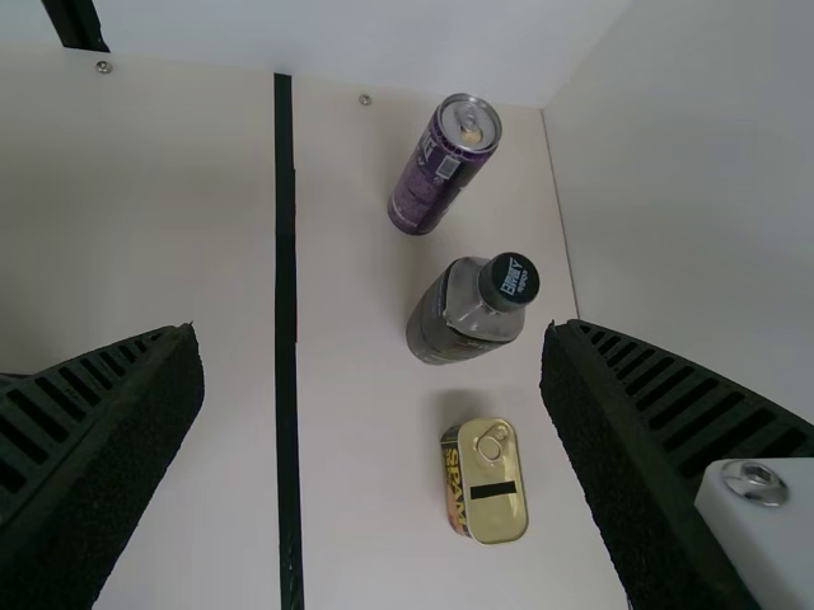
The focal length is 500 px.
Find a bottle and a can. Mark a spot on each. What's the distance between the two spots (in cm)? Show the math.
Bottle: pixel (471, 311), depth ≈ 36.3 cm
Can: pixel (459, 140), depth ≈ 38.4 cm
Difference in the image plane ≈ 13.2 cm
Depth difference = 38.4 − 36.3 = 2.1 cm
Distance = √(difference in the image plane² + depth difference²) = √(13.2² + 2.1²) = 13.4 cm
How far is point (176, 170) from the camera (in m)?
0.465
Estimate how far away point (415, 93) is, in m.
0.572
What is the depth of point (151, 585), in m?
0.367
